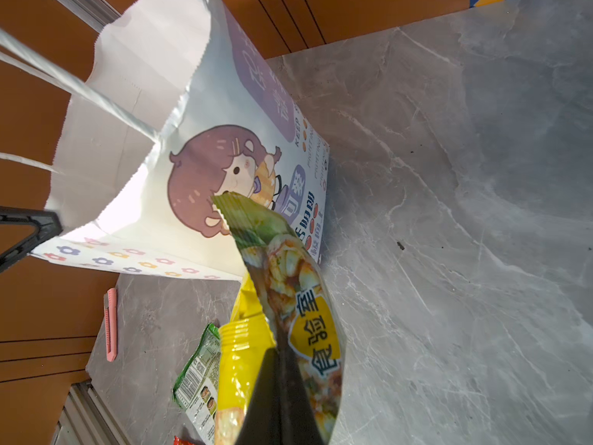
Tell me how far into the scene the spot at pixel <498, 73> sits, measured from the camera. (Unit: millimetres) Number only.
300
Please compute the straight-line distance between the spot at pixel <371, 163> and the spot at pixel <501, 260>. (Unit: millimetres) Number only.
166
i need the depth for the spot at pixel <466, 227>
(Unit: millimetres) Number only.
279
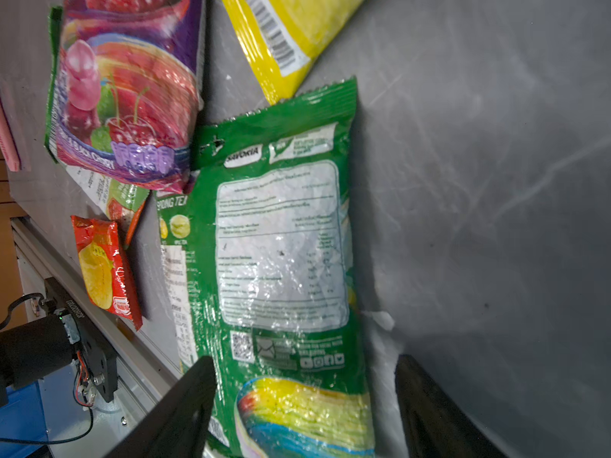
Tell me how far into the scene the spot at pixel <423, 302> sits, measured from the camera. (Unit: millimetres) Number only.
95
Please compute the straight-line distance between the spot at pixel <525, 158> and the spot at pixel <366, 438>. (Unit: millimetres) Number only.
110
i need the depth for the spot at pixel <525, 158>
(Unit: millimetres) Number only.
72
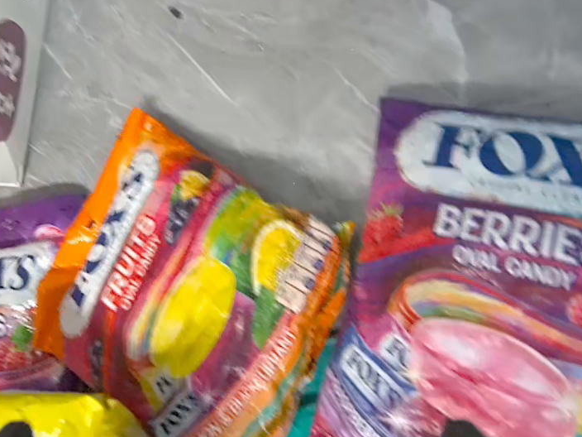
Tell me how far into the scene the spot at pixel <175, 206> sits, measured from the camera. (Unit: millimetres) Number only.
264
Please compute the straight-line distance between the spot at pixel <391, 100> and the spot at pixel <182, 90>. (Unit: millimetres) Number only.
121
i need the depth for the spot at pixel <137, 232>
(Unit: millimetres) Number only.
270
